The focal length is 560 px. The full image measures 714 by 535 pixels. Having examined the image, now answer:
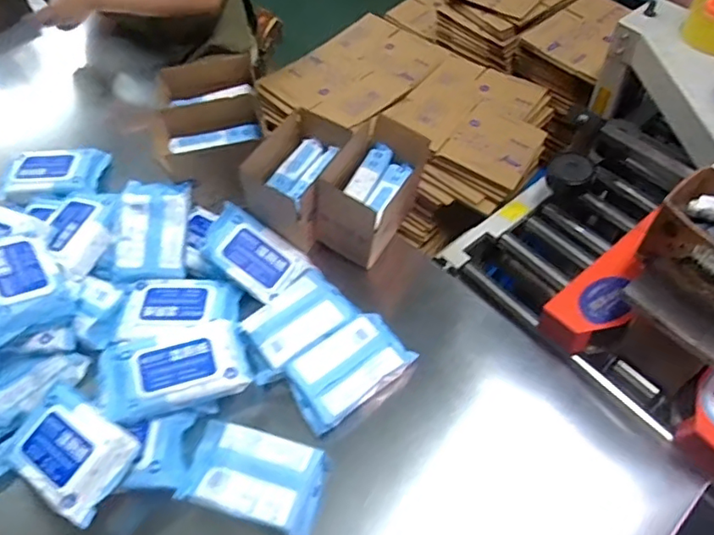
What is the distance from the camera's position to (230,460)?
0.715m

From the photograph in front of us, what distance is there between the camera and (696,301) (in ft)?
2.478

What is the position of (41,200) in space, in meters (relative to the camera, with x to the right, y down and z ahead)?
(-0.566, -0.121, 1.039)

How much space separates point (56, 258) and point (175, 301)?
0.194 meters

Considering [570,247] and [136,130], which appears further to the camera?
[136,130]

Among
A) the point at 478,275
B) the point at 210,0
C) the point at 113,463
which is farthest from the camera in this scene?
the point at 210,0

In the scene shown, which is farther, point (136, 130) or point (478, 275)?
point (136, 130)

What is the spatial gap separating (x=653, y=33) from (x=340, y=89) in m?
0.638

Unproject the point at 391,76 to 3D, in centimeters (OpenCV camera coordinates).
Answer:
(8.6, -46.6, 136.7)

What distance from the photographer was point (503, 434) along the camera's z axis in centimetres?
79.0

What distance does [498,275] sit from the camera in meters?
1.168

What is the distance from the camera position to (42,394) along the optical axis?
0.794 meters

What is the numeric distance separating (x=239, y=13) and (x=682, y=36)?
1.027 m

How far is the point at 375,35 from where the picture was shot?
1454 mm

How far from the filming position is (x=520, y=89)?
4.303 feet

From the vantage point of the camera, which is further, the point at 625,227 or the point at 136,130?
the point at 136,130

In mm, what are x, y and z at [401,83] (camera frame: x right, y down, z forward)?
(108, -447, 1357)

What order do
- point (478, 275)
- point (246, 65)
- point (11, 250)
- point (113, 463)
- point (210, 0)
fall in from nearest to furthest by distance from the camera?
point (113, 463) < point (11, 250) < point (478, 275) < point (246, 65) < point (210, 0)

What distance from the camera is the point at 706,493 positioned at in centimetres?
74.5

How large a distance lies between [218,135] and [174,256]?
0.221 meters

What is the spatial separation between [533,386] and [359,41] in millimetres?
1004

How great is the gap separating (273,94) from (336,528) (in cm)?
92.5

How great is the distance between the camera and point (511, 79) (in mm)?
1350
